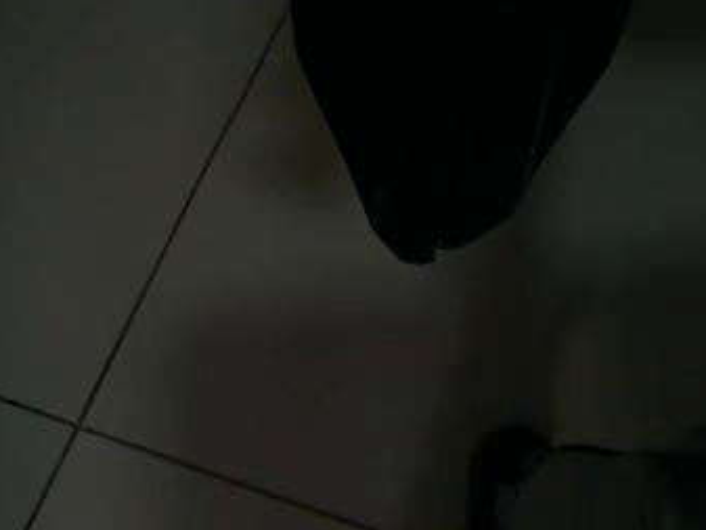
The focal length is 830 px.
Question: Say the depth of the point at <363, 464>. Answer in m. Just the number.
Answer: 0.584

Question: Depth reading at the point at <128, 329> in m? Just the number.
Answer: 0.639

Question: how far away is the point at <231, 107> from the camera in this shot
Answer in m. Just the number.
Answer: 0.738

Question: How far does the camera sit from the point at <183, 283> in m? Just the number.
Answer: 0.655

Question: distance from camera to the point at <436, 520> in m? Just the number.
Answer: 0.565

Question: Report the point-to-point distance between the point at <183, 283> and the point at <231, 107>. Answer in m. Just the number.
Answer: 0.173

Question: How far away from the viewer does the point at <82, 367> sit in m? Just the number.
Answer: 0.627

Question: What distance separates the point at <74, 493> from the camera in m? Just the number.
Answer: 0.582

